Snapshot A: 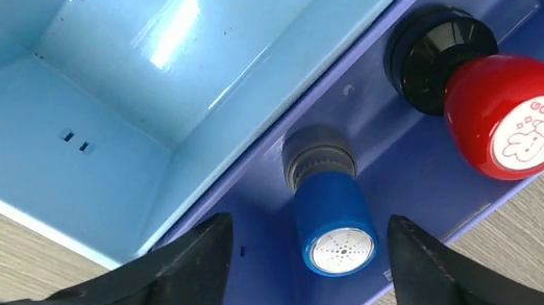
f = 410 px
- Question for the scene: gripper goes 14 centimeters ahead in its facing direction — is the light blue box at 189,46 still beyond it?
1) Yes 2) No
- 2
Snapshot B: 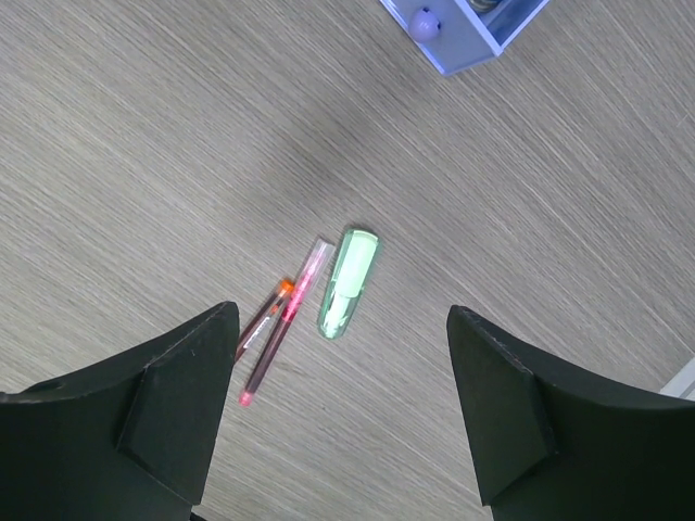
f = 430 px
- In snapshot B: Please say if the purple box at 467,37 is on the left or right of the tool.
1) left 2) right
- 2
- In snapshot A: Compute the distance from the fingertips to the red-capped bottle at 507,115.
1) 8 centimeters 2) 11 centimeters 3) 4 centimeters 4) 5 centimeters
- 1
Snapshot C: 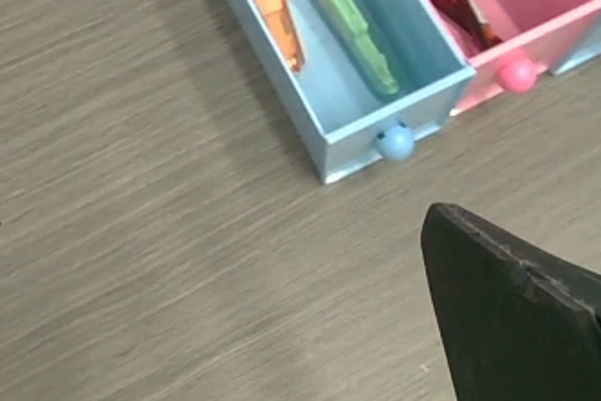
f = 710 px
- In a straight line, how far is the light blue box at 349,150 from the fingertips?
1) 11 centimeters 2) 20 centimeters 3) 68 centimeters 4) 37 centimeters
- 2
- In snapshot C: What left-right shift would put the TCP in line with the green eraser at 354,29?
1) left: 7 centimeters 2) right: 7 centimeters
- 2
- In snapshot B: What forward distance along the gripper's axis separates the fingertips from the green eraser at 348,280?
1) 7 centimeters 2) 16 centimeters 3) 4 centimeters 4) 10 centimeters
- 4
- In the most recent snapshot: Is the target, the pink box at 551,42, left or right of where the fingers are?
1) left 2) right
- 2
